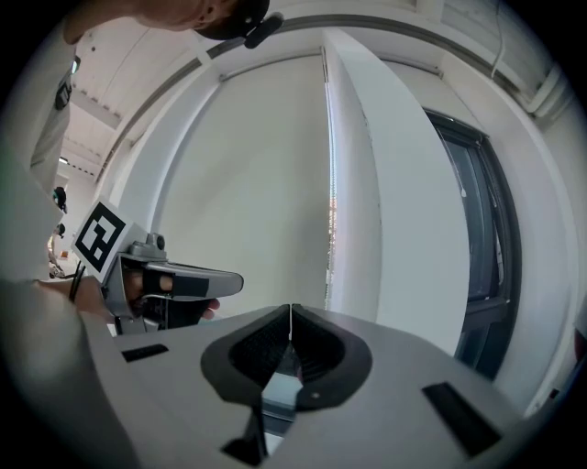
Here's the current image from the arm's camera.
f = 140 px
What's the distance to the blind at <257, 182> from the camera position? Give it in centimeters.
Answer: That's 35.4 centimeters.
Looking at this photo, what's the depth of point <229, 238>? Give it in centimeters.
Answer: About 34.3 centimeters.
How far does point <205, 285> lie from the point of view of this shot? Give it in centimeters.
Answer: Close to 12.3 centimeters.
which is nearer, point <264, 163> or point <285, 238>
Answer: Point <285, 238>.
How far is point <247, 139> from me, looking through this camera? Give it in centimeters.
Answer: 39.9 centimeters from the camera.
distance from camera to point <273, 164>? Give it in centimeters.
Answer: About 35.3 centimeters from the camera.
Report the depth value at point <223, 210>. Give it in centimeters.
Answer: Roughly 36.5 centimeters.
